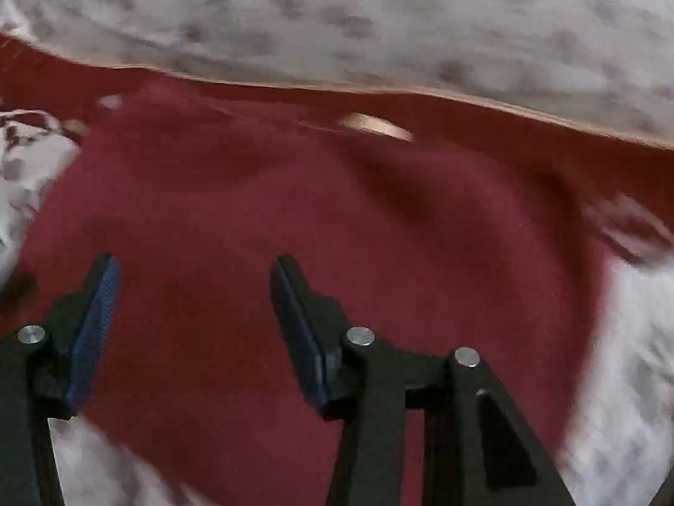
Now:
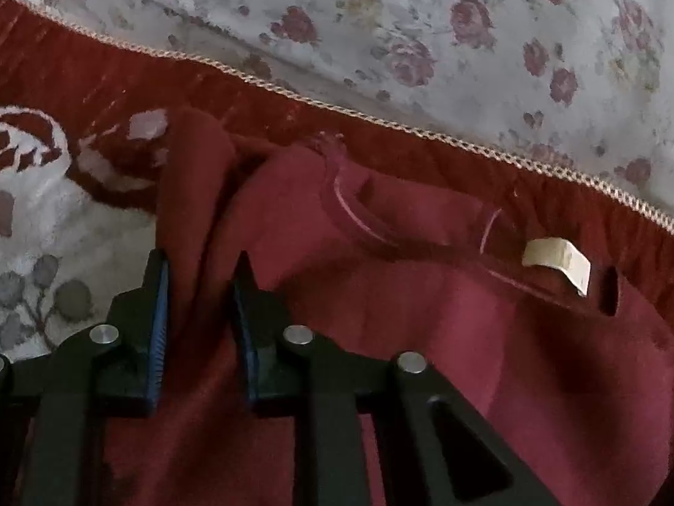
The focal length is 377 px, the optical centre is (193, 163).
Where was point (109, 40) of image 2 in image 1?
[86, 62]
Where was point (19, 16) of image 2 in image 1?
[21, 49]
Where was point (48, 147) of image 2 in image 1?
[45, 130]
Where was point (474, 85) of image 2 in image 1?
[301, 45]
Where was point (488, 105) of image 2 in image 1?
[314, 55]
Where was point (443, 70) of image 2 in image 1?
[280, 41]
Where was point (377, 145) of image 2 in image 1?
[248, 95]
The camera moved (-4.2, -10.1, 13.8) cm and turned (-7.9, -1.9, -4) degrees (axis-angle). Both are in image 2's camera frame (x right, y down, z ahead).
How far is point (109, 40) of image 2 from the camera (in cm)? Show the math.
Match in image 1: (86, 62)
Lens distortion: too large to triangulate
Depth by eye ≈ 34.2 cm
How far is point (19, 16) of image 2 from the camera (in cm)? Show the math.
Match in image 1: (21, 49)
Lens distortion: too large to triangulate
Depth by eye ≈ 34.9 cm
